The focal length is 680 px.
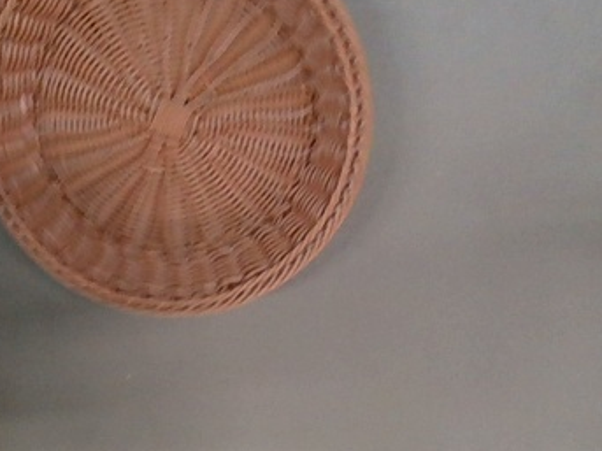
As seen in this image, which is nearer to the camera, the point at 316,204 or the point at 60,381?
the point at 316,204

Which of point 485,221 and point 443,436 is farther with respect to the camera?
point 443,436

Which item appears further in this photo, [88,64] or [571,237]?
[571,237]

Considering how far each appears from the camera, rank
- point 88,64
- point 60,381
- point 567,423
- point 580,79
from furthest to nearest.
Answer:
point 567,423 > point 60,381 > point 580,79 > point 88,64

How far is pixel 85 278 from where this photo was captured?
52.1cm

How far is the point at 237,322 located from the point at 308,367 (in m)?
0.08

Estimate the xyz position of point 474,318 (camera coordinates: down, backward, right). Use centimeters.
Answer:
(8.1, -60.1, 14.7)

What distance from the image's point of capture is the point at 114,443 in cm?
61.6

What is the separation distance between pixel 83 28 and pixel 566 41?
1.185 feet

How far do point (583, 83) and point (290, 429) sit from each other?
37.5 cm

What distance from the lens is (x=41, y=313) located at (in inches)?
22.66

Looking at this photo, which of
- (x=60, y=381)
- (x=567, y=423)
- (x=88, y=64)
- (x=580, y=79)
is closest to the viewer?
(x=88, y=64)

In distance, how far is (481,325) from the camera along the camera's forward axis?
60.3cm

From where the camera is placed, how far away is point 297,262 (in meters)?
0.52

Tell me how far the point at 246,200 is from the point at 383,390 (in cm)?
21.5

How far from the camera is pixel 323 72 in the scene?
509 millimetres

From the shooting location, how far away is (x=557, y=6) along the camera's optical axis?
21.09 inches

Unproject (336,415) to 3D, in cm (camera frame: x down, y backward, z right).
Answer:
(17.3, -62.0, 3.1)

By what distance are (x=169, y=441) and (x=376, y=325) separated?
22.1cm

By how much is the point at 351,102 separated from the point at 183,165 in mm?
141

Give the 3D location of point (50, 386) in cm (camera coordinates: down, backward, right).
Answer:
(14.9, -59.6, -23.1)

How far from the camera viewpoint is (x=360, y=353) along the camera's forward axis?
23.78 inches

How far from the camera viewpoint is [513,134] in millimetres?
560
